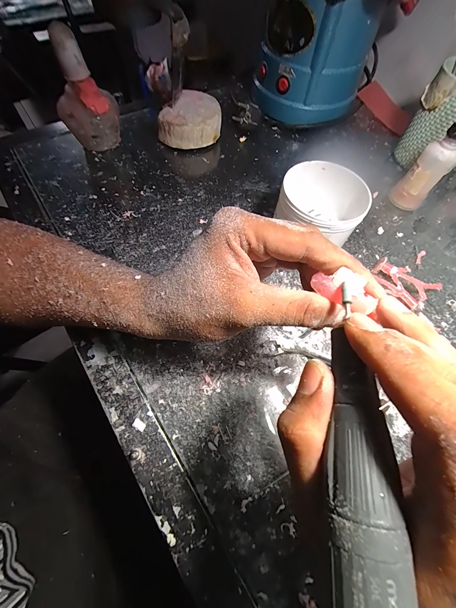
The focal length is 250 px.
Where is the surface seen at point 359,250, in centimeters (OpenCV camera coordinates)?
(16.1, -6.5, 31.1)

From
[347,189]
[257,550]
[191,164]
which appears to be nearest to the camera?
[257,550]

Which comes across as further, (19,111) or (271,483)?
(19,111)

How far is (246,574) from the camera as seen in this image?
17.5 centimetres

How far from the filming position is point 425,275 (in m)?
0.301

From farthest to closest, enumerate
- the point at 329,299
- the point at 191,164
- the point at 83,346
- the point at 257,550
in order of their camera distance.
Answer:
1. the point at 191,164
2. the point at 83,346
3. the point at 257,550
4. the point at 329,299

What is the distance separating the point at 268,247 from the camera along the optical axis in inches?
5.43

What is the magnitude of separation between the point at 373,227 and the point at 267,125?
0.248 metres

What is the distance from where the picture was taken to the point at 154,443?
207mm

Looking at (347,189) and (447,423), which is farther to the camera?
(347,189)

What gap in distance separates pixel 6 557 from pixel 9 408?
10.36 inches

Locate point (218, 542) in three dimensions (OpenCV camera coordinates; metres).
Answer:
(-0.007, 0.170, 0.182)

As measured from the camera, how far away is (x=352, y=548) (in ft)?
0.266

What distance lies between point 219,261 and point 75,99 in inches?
13.31

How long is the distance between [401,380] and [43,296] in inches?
8.95

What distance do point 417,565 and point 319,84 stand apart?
0.497m

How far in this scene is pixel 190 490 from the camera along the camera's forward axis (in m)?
0.195

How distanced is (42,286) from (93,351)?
0.074 m

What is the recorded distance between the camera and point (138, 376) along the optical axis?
0.229 metres

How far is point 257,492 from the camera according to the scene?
194mm

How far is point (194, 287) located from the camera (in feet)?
0.487

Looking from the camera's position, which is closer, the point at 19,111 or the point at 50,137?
the point at 50,137

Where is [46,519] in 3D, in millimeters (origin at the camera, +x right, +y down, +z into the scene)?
(-185, 219, 259)
